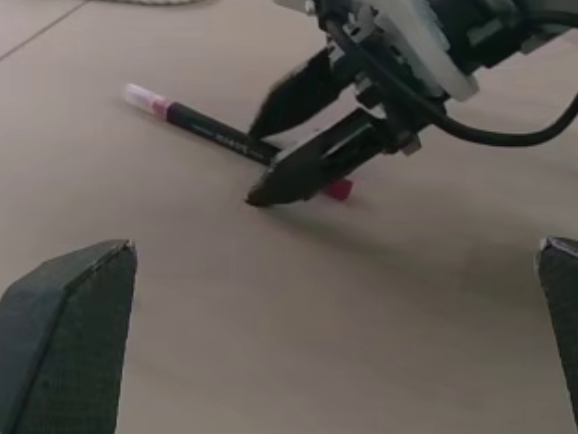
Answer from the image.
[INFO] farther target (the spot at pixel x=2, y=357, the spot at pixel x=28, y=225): The spot at pixel x=28, y=225
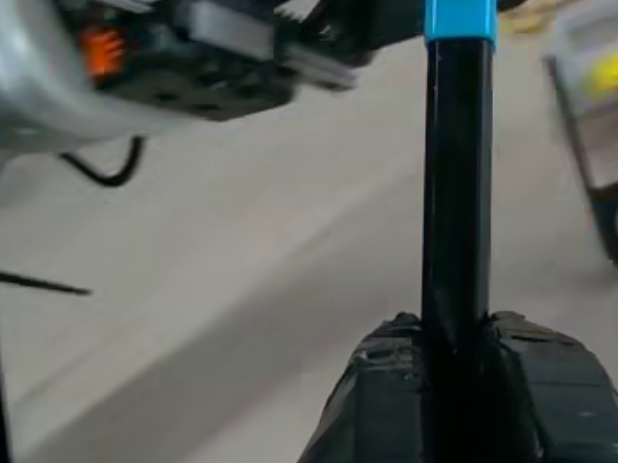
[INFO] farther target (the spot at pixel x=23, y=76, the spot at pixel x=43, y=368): The spot at pixel x=43, y=368
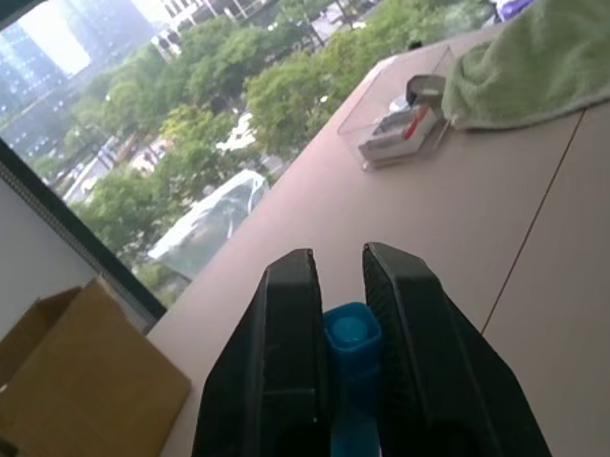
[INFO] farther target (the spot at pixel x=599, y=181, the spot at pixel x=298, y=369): The spot at pixel x=599, y=181
